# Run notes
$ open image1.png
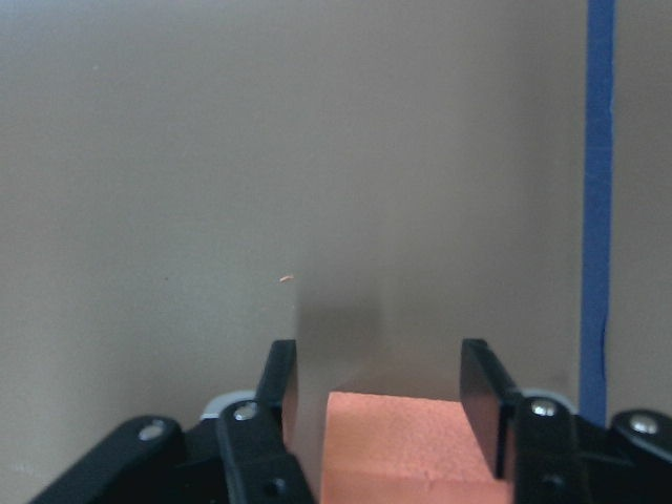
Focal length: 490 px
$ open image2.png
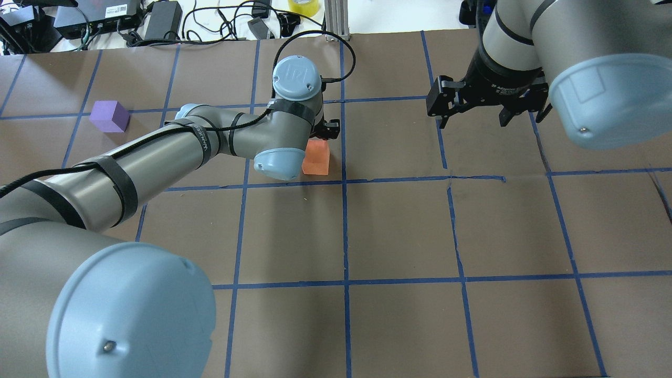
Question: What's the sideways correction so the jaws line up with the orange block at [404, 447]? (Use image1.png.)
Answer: Right by 0.005 m

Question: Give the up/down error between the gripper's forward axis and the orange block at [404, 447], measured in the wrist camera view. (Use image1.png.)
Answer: Down by 0.008 m

